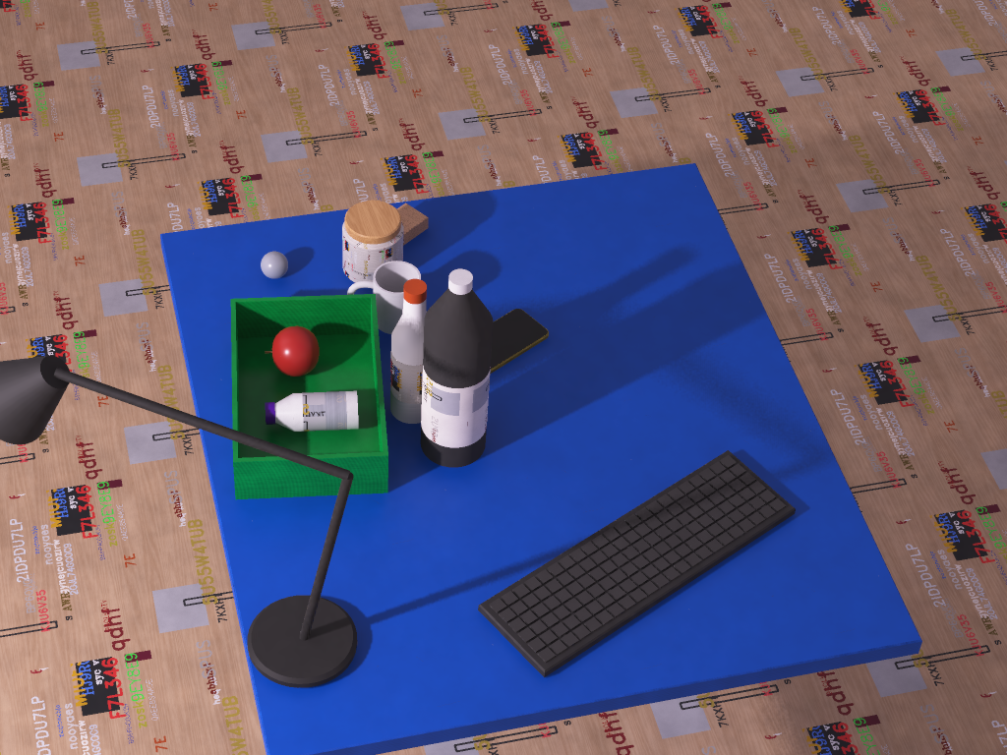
distance camera to the jar at (x=371, y=239) (meters): 2.97
d(the bottle at (x=455, y=375), point (x=469, y=463)) (meters): 0.18
the bottle at (x=455, y=375) depth from viewpoint (meters): 2.68
